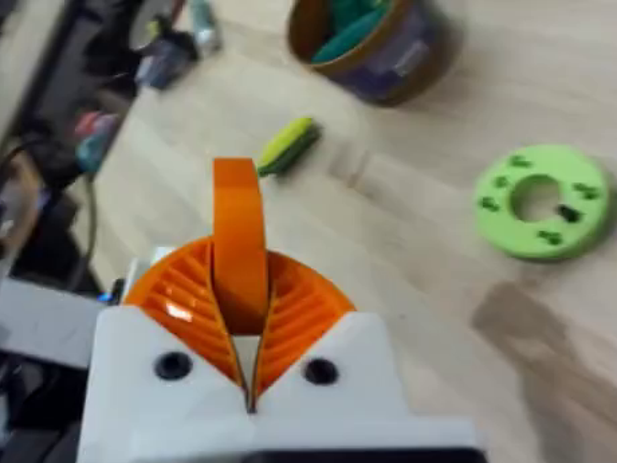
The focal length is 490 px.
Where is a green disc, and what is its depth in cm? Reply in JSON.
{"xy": [550, 239], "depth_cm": 34.9}
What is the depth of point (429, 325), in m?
0.409
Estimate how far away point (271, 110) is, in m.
0.642
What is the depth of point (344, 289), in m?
0.481
